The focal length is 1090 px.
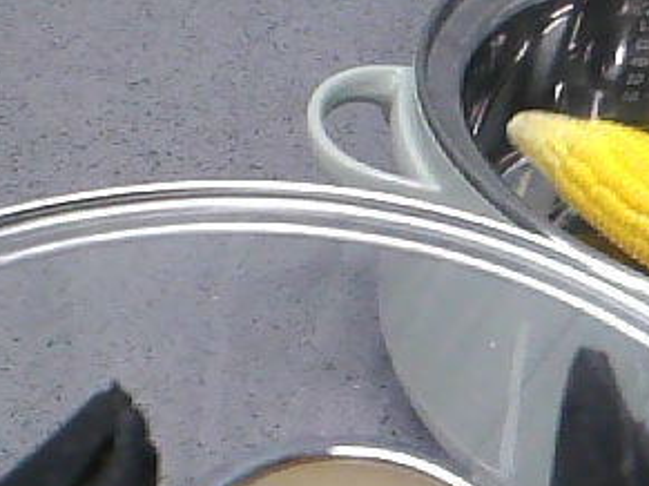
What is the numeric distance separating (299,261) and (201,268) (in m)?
0.043

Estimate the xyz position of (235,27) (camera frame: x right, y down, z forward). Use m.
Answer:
(-0.052, -0.125, 0.640)

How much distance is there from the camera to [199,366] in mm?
436

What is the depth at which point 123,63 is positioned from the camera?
1.989ft

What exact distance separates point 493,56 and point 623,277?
0.703 ft

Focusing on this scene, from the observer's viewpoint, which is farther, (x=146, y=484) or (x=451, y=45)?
(x=451, y=45)

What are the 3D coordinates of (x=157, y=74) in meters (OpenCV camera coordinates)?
(-0.091, -0.092, 0.600)

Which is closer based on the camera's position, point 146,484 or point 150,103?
point 146,484

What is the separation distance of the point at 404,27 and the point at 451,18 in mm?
266

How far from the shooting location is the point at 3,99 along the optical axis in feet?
1.889

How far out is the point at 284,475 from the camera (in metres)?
0.107

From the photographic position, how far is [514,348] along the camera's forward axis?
0.330 metres

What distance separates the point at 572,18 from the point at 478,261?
254mm

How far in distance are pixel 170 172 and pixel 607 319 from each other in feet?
1.196

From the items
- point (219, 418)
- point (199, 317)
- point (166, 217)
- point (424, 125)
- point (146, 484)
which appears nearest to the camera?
point (146, 484)

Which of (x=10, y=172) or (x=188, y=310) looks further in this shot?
(x=10, y=172)

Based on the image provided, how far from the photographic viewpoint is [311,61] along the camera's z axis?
24.24 inches

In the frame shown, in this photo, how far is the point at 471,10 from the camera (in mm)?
393

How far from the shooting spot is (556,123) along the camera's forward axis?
1.412ft

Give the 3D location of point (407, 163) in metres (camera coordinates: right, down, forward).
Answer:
(0.027, -0.025, 0.350)

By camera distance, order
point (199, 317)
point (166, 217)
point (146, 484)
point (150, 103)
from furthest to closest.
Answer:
1. point (150, 103)
2. point (199, 317)
3. point (166, 217)
4. point (146, 484)

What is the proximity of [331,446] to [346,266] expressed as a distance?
376 mm

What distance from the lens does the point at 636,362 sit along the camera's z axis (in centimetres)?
20.3
